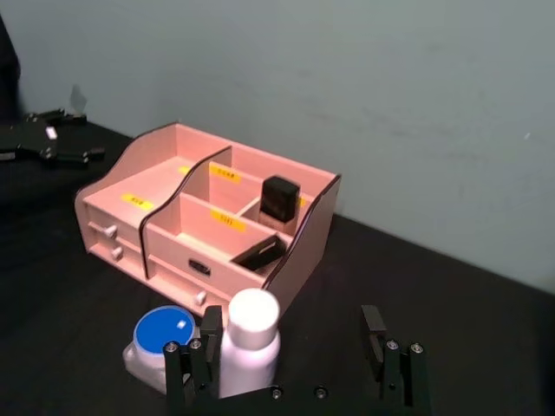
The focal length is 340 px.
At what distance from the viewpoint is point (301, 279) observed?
0.433 metres

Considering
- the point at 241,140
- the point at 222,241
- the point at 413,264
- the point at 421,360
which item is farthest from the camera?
the point at 241,140

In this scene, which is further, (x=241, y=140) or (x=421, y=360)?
(x=241, y=140)

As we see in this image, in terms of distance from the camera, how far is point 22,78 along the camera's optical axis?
0.953 m

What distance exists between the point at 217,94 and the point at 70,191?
31.4cm

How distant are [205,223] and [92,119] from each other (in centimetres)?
64.5

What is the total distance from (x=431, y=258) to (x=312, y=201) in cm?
24.9

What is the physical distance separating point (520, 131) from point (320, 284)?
32.5 cm

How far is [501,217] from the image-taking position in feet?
1.605

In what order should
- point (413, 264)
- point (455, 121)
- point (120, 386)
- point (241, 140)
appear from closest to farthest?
point (120, 386) < point (455, 121) < point (413, 264) < point (241, 140)

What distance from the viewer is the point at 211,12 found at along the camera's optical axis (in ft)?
1.898

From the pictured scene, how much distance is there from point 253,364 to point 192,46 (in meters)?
0.582

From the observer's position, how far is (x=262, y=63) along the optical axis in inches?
22.57

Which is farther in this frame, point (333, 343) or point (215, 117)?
point (215, 117)

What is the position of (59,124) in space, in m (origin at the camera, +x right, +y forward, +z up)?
(-0.313, 0.493, 0.122)

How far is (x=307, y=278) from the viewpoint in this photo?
465 mm

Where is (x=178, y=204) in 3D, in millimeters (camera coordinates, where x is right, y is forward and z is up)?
(-120, 424, 5)

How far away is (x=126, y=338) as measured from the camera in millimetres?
366

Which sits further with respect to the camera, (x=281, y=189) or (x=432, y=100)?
(x=432, y=100)

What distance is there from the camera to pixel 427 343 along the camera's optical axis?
0.396m

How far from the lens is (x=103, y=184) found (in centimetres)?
45.1

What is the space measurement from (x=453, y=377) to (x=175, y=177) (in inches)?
16.92

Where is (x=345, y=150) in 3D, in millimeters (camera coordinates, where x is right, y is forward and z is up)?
(117, 566, 96)
